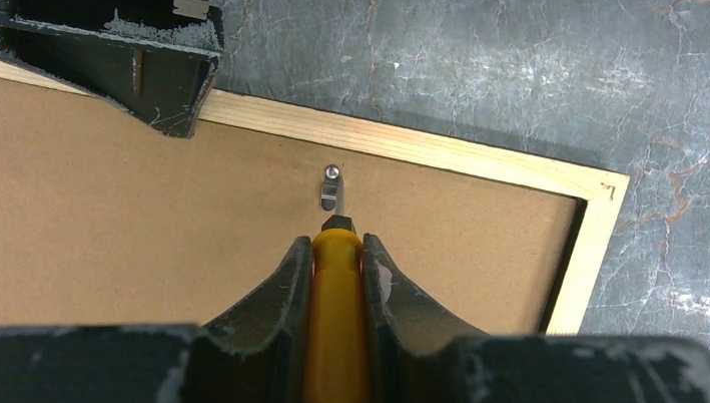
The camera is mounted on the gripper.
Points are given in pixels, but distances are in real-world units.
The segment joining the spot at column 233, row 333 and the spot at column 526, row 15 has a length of twenty centimetres.
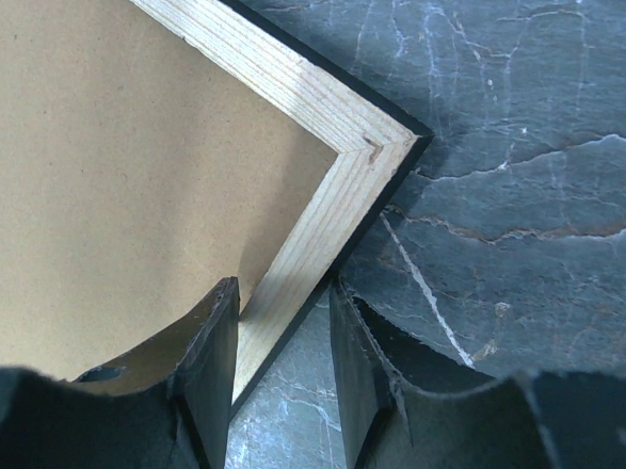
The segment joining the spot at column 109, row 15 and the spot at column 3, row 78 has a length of seven centimetres.
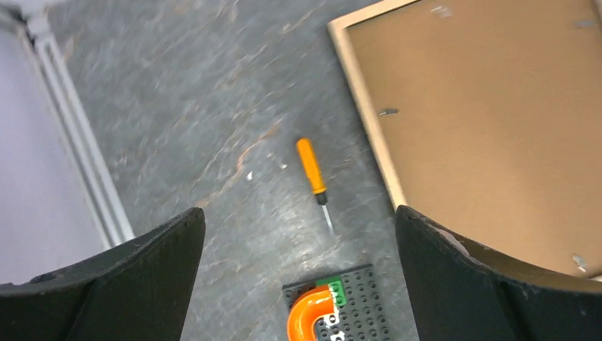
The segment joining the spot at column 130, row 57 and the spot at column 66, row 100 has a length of eleven centimetres.
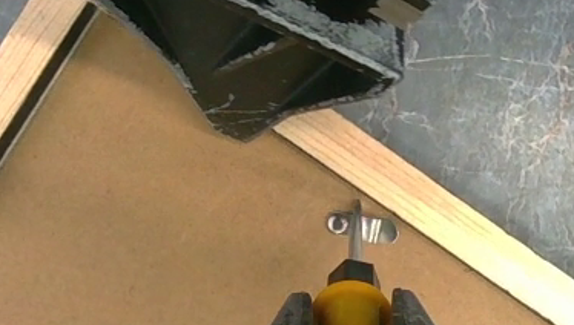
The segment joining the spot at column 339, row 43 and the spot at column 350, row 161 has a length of eight centimetres.
